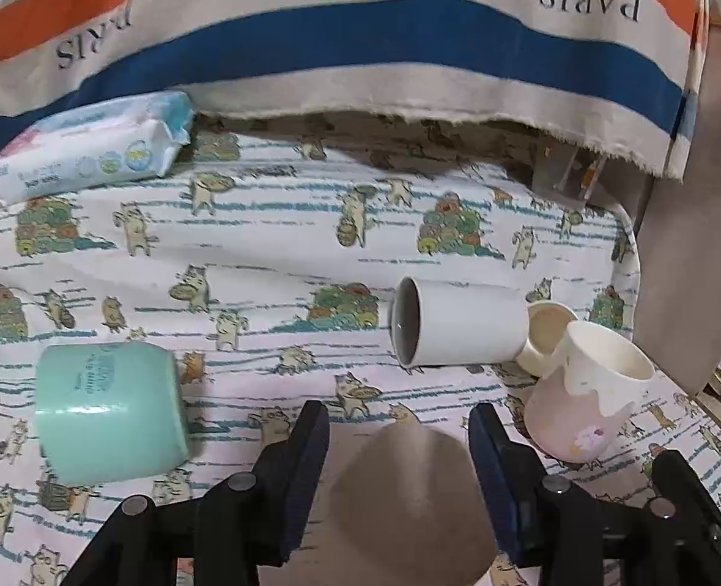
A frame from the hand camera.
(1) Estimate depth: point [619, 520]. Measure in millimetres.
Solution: ~55 mm.
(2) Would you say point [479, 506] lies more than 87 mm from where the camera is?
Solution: Yes.
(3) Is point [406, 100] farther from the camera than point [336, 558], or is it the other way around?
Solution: Point [406, 100].
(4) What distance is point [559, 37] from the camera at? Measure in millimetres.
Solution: ~286 mm.
